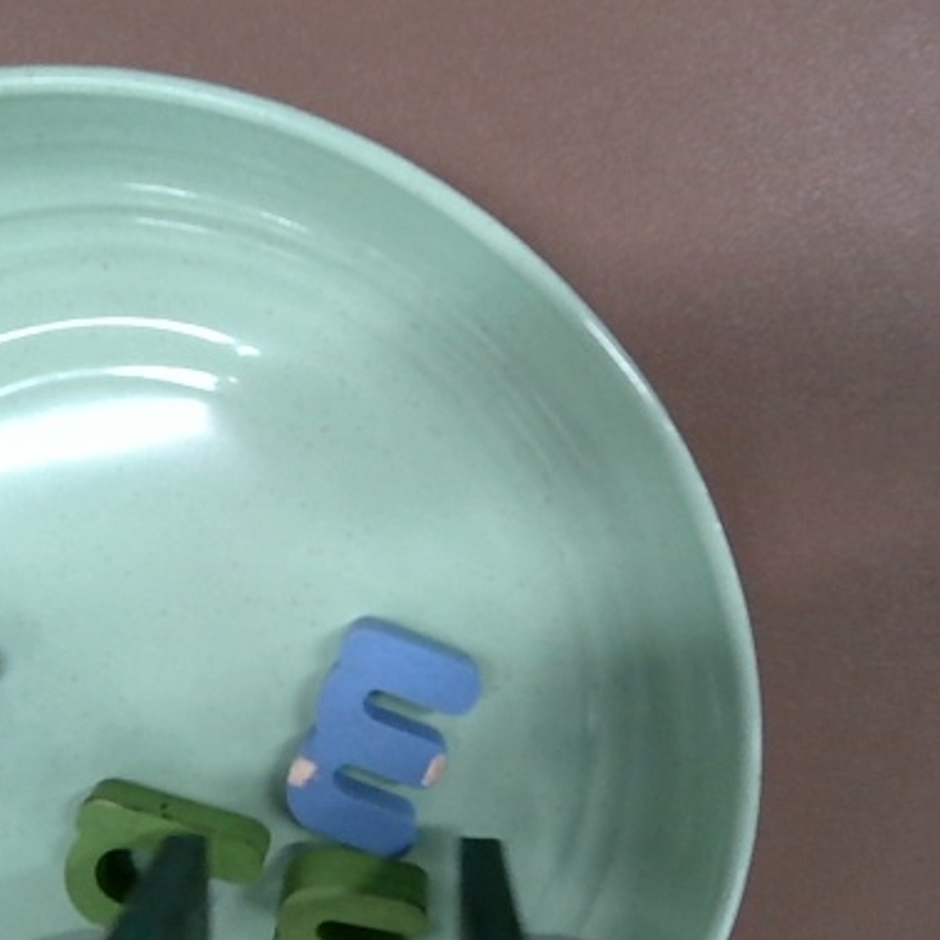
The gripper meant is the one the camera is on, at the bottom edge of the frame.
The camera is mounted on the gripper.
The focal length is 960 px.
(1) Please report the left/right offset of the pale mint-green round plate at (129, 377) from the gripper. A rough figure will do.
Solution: Left 3 centimetres
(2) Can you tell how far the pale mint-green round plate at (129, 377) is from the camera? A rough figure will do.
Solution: 16 centimetres
